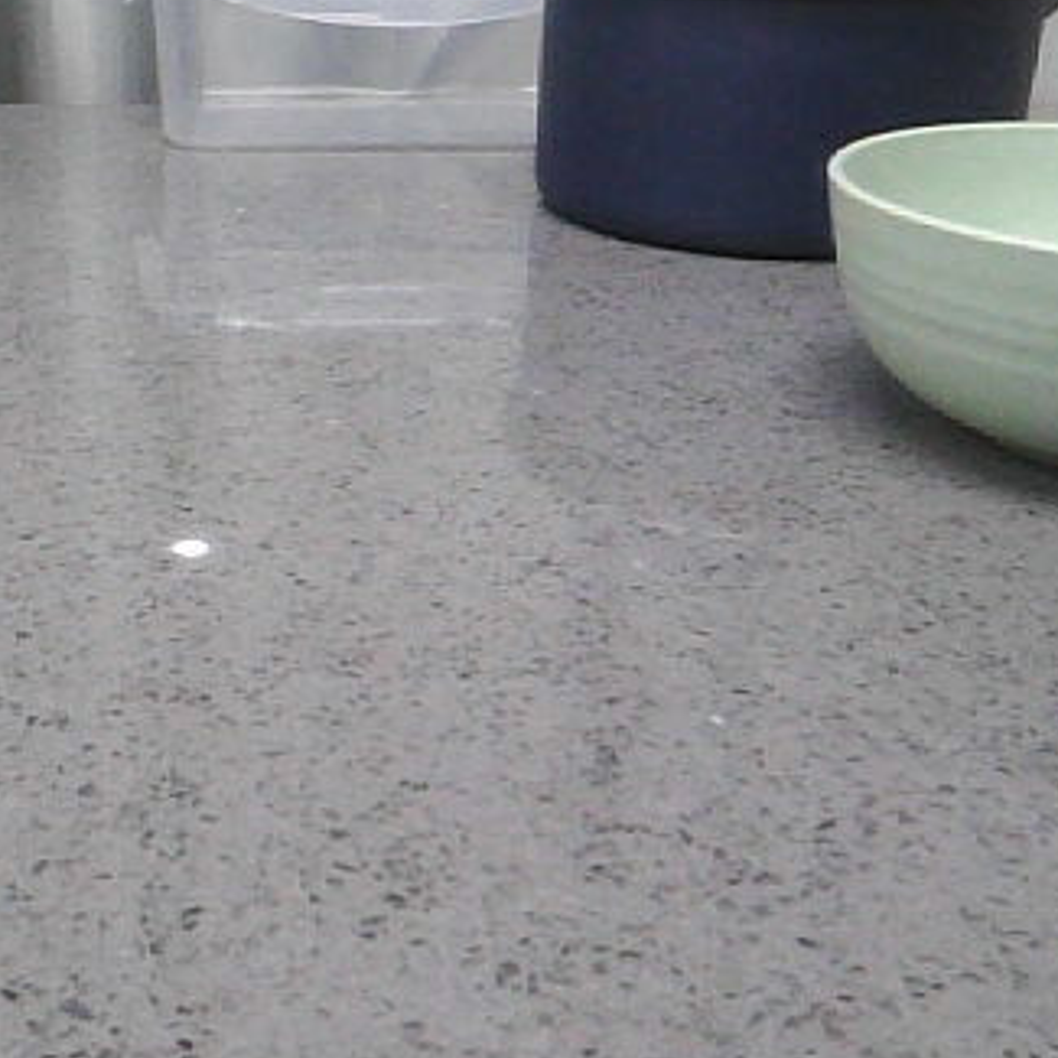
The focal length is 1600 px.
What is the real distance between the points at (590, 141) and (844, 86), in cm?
8.0
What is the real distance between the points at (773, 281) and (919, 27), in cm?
8.3
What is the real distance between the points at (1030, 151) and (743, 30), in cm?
10.0
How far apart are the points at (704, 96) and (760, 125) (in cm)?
1.9
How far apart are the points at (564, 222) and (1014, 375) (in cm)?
23.7
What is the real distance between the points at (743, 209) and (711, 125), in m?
0.028
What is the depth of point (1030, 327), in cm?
30.8
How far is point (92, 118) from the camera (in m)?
0.773
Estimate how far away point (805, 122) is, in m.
0.478
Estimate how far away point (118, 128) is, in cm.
77.9
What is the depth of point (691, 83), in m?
0.485
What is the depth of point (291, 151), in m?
0.646
